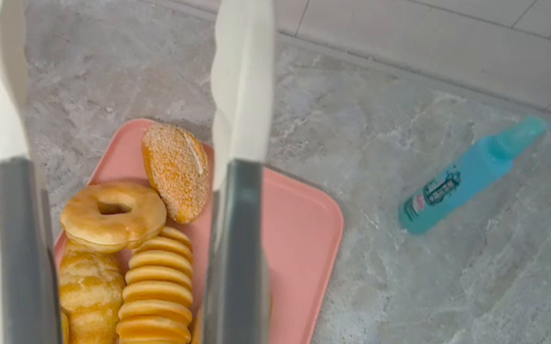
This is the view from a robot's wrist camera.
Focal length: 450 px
depth of the point at column 329, row 199
Answer in centimeters. Answer in JSON. Answer: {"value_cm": 53.1}
I need to know: is the point at column 496, row 217 over 130 centimetres from the camera? Answer in JSON. Answer: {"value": false}
Which sits further from the lens, the point at column 116, row 63 or the point at column 483, row 154? Answer in JSON. Answer: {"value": "point at column 116, row 63"}
how far away is the point at column 329, row 199 from the point at column 483, row 154
Answer in centimeters. Answer in JSON. Answer: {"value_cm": 14.5}
The point at column 384, row 233 — depth, in centimeters? Answer in JSON. Answer: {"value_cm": 54.2}
distance camera the point at column 82, row 57
Answer in centimeters. Answer in JSON. Answer: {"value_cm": 54.9}
i need the depth for the point at column 43, row 19
Answer in centimeters. Answer in JSON. Answer: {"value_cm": 56.1}
Q: distance between the point at column 82, row 57 and the point at column 384, row 233, in centimeters? Answer in JSON. Answer: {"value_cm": 40.7}
